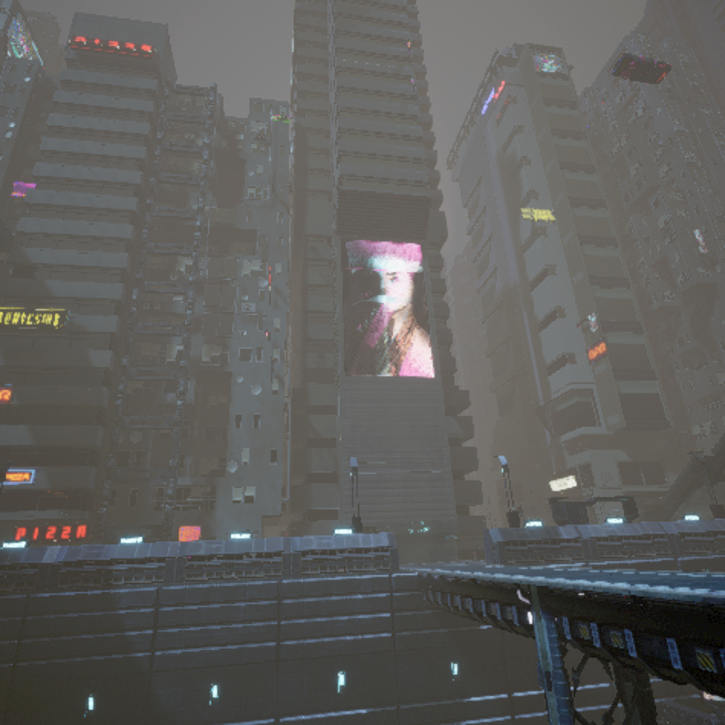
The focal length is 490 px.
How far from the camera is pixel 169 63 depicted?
5397cm

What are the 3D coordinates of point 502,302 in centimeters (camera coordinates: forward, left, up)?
(7465, -2141, 938)

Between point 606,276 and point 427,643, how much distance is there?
163 feet

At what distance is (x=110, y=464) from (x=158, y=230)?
887 inches

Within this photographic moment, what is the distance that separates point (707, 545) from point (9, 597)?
130ft

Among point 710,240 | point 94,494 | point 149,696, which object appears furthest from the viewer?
point 710,240

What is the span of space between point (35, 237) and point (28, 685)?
3361cm

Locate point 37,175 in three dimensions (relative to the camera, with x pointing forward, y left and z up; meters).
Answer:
(42.97, 28.88, 16.70)

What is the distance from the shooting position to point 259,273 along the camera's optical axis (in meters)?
46.9

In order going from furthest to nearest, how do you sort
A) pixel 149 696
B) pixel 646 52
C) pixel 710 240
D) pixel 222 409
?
pixel 646 52 → pixel 710 240 → pixel 222 409 → pixel 149 696

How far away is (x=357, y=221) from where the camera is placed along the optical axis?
4775 cm

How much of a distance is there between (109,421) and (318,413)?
17.2 meters

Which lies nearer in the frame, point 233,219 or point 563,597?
point 563,597

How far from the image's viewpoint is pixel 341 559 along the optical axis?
27.8 metres

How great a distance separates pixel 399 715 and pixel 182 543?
14151 millimetres

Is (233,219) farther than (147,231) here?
Yes

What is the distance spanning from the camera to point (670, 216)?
211 ft

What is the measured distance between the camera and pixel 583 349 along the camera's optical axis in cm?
5850

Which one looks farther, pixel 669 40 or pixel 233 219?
pixel 669 40

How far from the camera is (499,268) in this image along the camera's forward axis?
75151mm

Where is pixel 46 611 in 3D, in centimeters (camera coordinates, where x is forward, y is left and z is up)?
(2399, 1517, -1189)

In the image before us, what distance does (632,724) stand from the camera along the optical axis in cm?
1507

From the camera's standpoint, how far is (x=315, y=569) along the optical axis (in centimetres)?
2729
